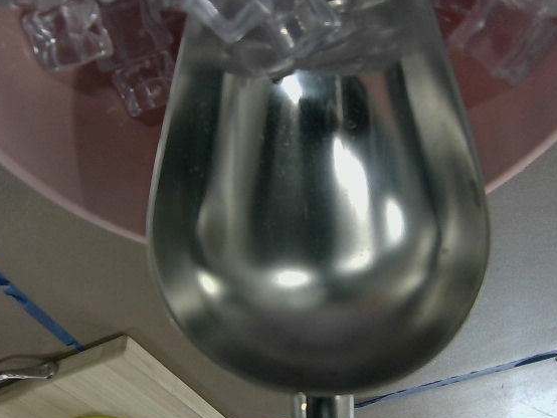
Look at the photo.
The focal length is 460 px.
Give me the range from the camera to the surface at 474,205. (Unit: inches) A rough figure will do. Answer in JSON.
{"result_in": 6}

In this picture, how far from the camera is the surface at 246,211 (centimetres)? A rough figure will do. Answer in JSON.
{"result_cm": 15}

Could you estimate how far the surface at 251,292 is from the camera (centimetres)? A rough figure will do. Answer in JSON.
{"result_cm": 14}

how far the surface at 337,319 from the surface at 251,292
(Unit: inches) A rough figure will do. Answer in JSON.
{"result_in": 1}

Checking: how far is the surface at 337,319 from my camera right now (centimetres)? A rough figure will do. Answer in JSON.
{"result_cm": 14}

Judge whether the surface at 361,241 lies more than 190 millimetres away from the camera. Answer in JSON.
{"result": false}

